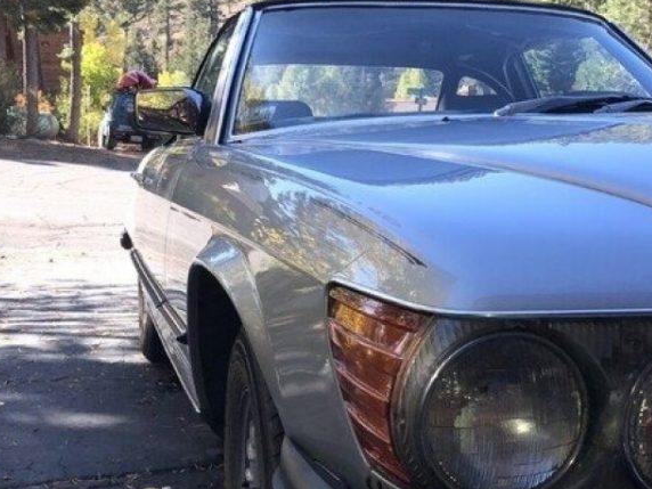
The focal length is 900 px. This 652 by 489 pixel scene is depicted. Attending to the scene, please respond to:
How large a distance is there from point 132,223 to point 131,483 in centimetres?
167

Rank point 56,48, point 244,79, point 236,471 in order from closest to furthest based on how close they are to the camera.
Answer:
1. point 236,471
2. point 244,79
3. point 56,48

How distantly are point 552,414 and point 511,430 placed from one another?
0.21 feet

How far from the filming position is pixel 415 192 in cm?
169

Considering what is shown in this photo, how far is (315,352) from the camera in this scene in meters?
1.54

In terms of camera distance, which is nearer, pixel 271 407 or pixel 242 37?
pixel 271 407

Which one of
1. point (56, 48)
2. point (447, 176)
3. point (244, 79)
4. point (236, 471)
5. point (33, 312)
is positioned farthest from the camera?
point (56, 48)

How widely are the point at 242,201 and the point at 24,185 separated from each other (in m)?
15.8

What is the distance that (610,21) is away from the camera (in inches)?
153

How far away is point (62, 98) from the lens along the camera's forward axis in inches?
1317

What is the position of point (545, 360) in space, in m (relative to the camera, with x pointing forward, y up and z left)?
(1.28, -0.17, -0.31)

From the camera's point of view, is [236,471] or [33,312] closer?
[236,471]

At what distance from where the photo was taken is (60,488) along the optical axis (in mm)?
3375

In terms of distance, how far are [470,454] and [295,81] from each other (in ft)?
6.87

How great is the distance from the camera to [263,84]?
3.17 m

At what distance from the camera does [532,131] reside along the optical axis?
2396mm

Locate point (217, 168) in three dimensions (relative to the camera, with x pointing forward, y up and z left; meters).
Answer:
(2.77, 0.23, 0.34)

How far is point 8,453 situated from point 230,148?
1787mm

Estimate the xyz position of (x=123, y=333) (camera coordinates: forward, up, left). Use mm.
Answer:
(5927, -594, 1352)

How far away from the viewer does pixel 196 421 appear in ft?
13.8

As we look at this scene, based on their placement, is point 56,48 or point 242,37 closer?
point 242,37

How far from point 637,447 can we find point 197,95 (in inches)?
99.2

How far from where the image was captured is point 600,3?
55444 millimetres
